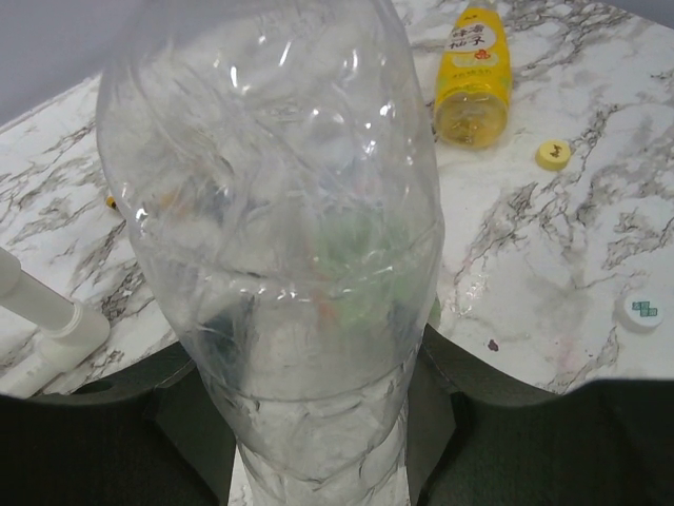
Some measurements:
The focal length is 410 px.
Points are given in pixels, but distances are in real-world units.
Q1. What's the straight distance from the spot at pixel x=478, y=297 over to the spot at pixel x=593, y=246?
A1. Best guess: 12 cm.

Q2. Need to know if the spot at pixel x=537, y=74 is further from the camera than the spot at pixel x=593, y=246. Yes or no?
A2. yes

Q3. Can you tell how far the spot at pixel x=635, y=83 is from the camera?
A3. It's about 45 cm away.

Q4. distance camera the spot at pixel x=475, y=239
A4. 37 cm from the camera.

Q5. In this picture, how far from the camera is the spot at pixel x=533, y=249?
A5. 36 cm, roughly.

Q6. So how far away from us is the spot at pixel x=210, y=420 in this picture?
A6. It's about 10 cm away.

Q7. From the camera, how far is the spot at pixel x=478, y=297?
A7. I'd say 35 cm.

